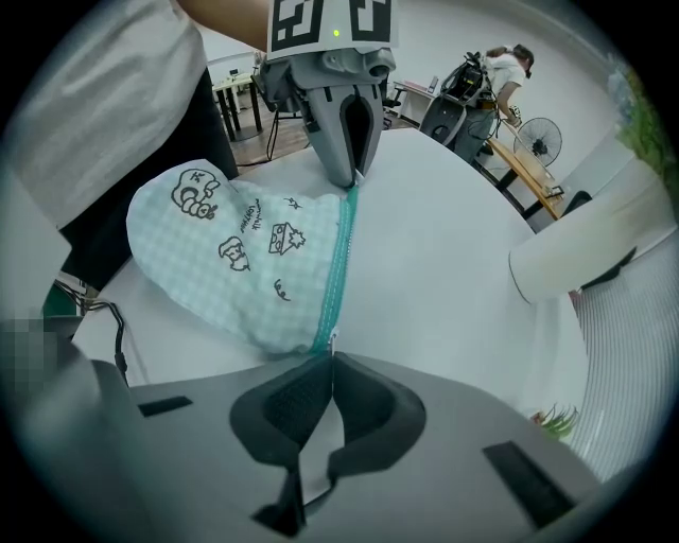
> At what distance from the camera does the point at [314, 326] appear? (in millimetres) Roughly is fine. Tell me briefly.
The depth of the point at [314, 326] is 117 mm.
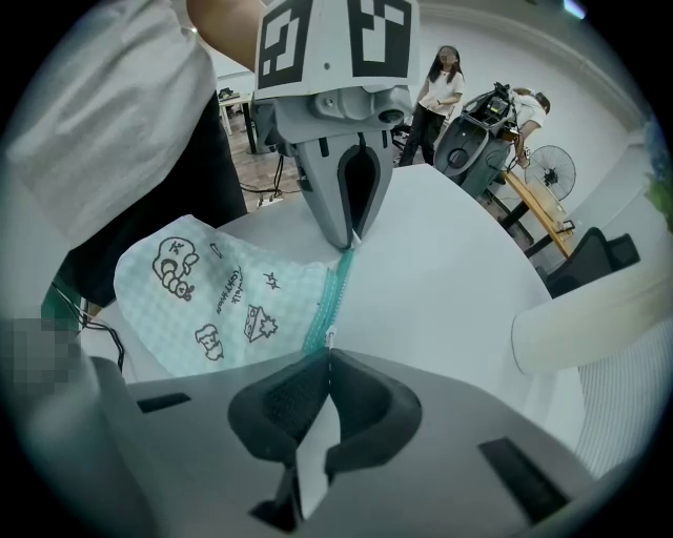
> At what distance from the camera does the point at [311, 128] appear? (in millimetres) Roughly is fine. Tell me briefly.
The depth of the point at [311, 128] is 82 mm.
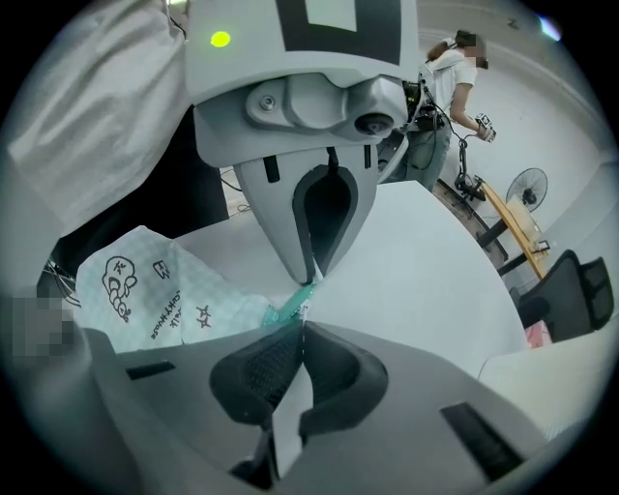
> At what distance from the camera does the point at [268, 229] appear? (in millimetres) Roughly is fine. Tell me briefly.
The depth of the point at [268, 229] is 100 mm.
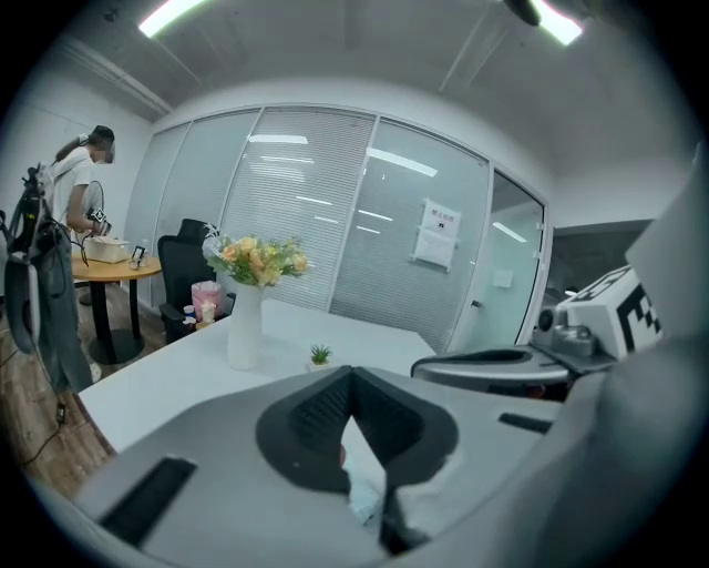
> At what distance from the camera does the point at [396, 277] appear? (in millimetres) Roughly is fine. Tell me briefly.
The depth of the point at [396, 277] is 1243 mm.
